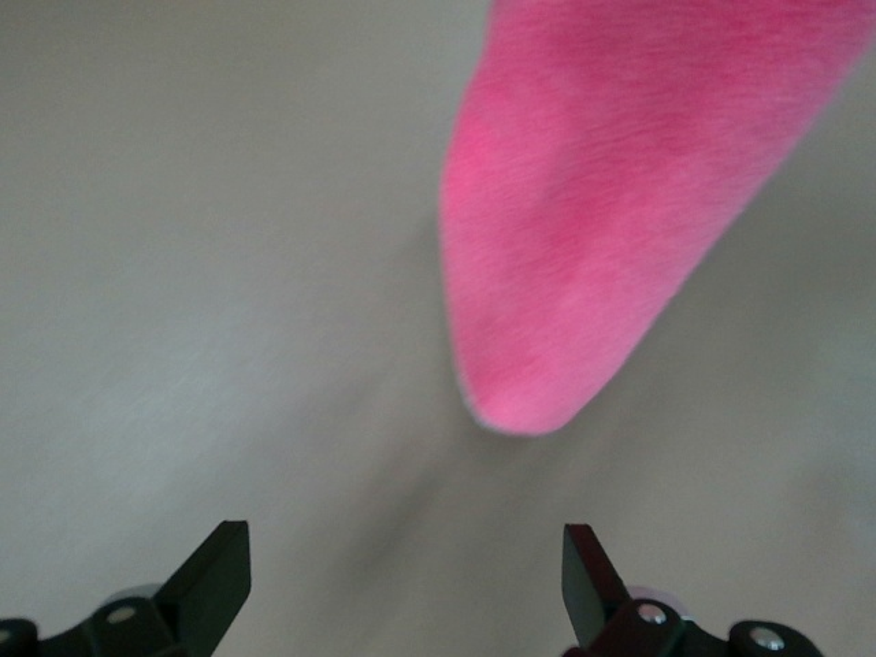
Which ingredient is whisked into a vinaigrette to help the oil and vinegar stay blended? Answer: Mustard
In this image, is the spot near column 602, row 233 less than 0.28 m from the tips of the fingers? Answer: Yes.
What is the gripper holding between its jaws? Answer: Nothing, the jaws are empty.
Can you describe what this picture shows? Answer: A pink, fuzzy, rounded-tip item hangs into view from the top over a plain greyish surface, with two black gripper jaws open at the bottom edge.
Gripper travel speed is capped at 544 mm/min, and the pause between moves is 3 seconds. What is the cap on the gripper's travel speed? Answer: 544 mm/min
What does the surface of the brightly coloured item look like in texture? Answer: It looks soft and fuzzy, like plush fabric.
